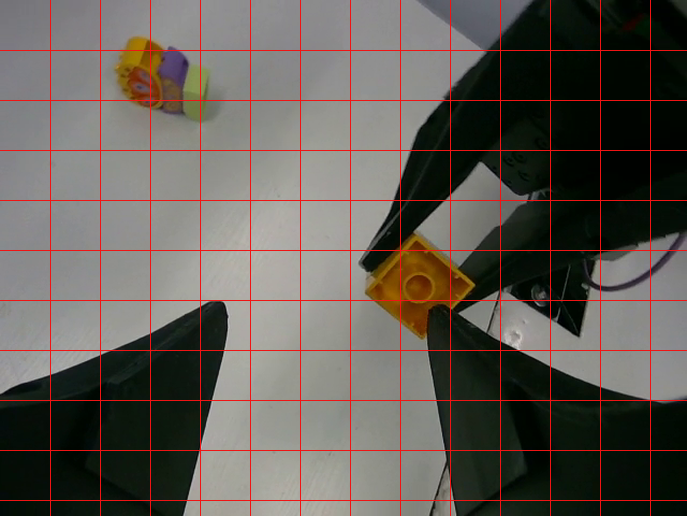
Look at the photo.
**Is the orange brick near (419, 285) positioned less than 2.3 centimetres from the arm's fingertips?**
no

